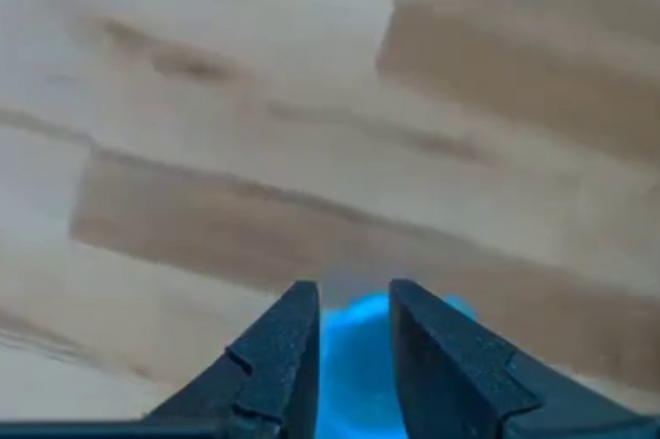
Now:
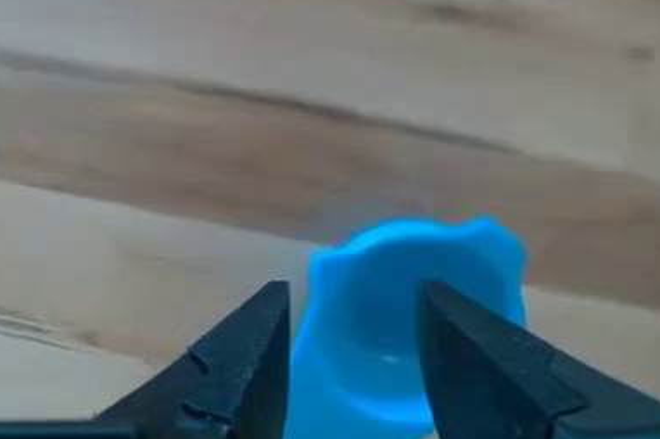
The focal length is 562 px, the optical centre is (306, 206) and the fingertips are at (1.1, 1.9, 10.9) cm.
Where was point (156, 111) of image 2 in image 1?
[212, 201]
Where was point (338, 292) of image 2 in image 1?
[341, 351]
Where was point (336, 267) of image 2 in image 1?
[340, 331]
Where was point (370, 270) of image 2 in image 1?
[368, 333]
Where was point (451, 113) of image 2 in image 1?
[432, 216]
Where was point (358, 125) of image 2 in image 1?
[362, 221]
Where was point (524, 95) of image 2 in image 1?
[485, 207]
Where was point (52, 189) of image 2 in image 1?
[126, 253]
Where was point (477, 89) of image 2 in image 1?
[451, 200]
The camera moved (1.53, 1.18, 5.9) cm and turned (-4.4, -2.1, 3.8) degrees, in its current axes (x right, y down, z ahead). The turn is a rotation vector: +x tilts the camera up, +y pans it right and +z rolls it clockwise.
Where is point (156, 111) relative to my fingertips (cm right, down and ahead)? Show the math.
In image 1: (212, 201)
Lens distortion: small
Corrected for the turn = (212, 201) rotated by (4.4, 2.1, -3.8) degrees = (231, 163)
Shift in x = 231 - 156 = 75 px
Pixels from centre = 231 - 306 = -75 px
Depth = (focal length × move right - pixels from centre × move ahead) / shift = (562 × 1.53 - (-75) × 5.9) / 75 = (859.86 - (-442.5)) / 75 = 1302.36 / 75 = 17.4 cm
Right of the camera = (x - centre x) × depth / focal length = (156 - 306) × 17.4 / 562 = -4.6 cm
Down from the camera = (y - centre y) × depth / focal length = (111 - 206) × 17.4 / 562 = -2.9 cm
From the fingertips = (right, down, depth) - fingertips = (-4.6, -2.9, 17.4) - (1.1, 1.9, 10.9) = (-5.7, -4.8, 6.5) cm
Is that point where the fingertips would close? no
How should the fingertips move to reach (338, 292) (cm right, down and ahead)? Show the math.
In image 1: (341, 351)
Lens distortion: small
Corrected for the turn = (341, 351) rotated by (4.4, 2.1, -3.8) degrees = (369, 303)
Shift in x = 369 - 338 = 31 px
Pixels from centre = 369 - 306 = 63 px
Depth = (focal length × move right - pixels from centre × move ahead) / shift = (562 × 1.53 - 63 × 5.9) / 31 = (859.86 - 371.7) / 31 = 488.16 / 31 = 15.7 cm
Right of the camera = (x - centre x) × depth / focal length = (338 - 306) × 15.7 / 562 = 0.9 cm
Down from the camera = (y - centre y) × depth / focal length = (292 - 206) × 15.7 / 562 = 2.4 cm
From the fingertips = (right, down, depth) - fingertips = (0.9, 2.4, 15.7) - (1.1, 1.9, 10.9) = (-0.2, 0.5, 4.8) cm
Is that point where the fingertips would close? no
